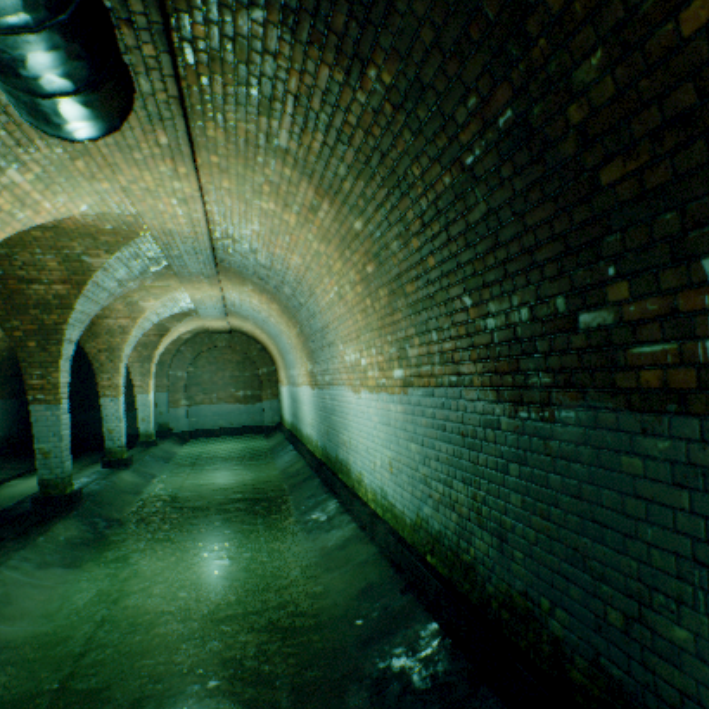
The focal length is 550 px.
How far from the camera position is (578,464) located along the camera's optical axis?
2.59 metres

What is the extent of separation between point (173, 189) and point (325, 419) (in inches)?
223

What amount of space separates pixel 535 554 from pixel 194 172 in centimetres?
522

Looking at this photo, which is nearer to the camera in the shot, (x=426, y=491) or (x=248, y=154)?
(x=426, y=491)

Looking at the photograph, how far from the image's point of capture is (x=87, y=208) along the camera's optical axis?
24.1 feet

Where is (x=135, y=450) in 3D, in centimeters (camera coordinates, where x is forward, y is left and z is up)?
(1912, 705, -325)

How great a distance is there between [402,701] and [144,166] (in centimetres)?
552

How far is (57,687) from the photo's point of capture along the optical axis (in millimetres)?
4596

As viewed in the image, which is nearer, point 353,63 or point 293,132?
point 353,63

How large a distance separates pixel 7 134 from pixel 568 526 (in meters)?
5.40

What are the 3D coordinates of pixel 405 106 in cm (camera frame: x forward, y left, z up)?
(340, -33, 145)

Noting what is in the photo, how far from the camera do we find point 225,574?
288 inches

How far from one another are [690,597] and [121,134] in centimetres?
557

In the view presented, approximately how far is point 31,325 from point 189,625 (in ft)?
21.1

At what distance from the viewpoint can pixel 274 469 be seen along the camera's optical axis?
14890mm

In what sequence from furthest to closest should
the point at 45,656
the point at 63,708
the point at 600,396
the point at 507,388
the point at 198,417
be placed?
the point at 198,417 → the point at 45,656 → the point at 63,708 → the point at 507,388 → the point at 600,396

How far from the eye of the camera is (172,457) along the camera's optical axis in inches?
737

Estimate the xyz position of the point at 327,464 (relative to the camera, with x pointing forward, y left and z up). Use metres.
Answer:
(11.43, 0.49, -2.30)

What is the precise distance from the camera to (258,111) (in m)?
4.79

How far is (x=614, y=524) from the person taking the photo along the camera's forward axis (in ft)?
7.62

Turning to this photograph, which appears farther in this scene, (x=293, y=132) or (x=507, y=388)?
(x=293, y=132)

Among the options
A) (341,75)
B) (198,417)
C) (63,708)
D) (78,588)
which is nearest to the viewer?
(341,75)

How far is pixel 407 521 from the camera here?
18.8ft
